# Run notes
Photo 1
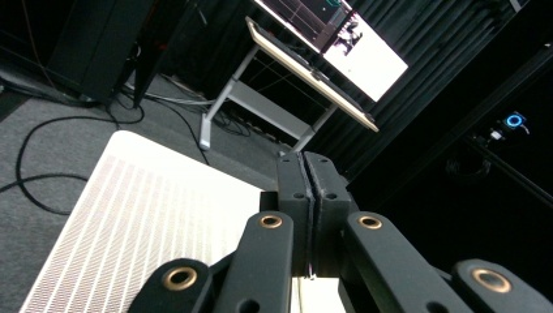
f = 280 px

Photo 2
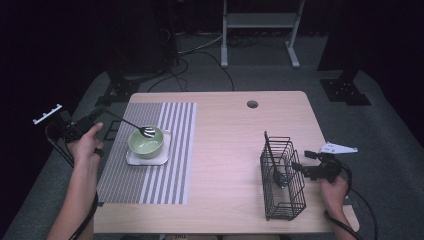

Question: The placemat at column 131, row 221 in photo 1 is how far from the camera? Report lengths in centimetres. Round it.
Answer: 31

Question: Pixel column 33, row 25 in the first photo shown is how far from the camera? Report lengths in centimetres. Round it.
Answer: 116

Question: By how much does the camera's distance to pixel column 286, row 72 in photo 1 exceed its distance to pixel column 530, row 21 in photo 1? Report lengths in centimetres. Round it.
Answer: 87

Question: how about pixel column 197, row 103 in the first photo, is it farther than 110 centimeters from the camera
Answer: Yes

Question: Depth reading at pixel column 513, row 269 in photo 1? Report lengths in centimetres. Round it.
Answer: 127

